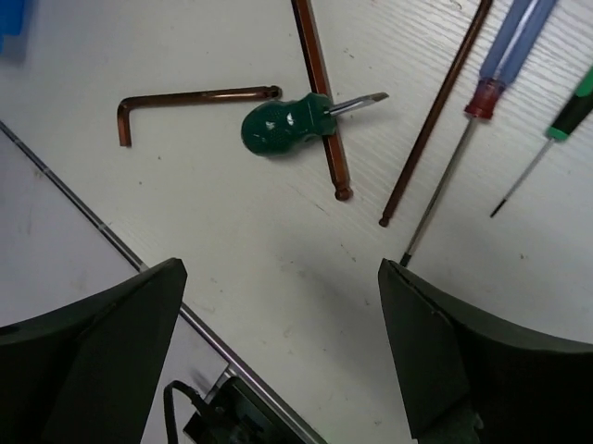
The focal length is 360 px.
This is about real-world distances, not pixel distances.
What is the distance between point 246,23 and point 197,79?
0.056 metres

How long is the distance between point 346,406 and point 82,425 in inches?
9.14

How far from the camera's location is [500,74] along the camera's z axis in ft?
0.590

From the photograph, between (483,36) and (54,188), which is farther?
(54,188)

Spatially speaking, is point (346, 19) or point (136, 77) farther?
point (136, 77)

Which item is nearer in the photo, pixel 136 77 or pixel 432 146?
pixel 432 146

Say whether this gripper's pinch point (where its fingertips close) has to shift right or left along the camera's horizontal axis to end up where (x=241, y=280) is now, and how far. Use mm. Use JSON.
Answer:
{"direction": "left", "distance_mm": 39}

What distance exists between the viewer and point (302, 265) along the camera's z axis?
0.874 ft

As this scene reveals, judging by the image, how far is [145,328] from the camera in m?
0.114

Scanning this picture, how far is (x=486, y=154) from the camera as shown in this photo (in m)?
0.198

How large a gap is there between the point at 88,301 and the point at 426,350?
94 millimetres

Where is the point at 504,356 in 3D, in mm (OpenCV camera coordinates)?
(36, 22, 62)

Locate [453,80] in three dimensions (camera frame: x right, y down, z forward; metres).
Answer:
(0.085, -0.079, 0.195)

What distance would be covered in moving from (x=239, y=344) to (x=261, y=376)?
32 millimetres

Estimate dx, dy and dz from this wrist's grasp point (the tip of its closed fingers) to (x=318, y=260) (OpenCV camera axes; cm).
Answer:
(2.2, 0.7, 11.0)

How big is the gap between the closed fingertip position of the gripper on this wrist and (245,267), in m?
0.147

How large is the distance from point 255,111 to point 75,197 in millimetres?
248

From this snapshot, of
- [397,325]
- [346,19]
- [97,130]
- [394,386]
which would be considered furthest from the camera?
[97,130]

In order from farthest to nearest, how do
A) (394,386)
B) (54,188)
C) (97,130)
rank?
(54,188) > (97,130) > (394,386)

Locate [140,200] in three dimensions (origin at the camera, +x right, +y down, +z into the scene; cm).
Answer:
(-14.2, -2.5, 32.8)

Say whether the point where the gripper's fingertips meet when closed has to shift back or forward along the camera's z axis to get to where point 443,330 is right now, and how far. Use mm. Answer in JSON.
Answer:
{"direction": "back", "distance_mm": 62}

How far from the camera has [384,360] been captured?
9.97 inches

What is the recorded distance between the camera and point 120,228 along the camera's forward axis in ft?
1.143

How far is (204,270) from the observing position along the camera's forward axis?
0.311 metres

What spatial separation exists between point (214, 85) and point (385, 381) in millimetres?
248

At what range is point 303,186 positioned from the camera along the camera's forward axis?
25.2cm

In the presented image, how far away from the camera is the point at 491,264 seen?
0.209 meters
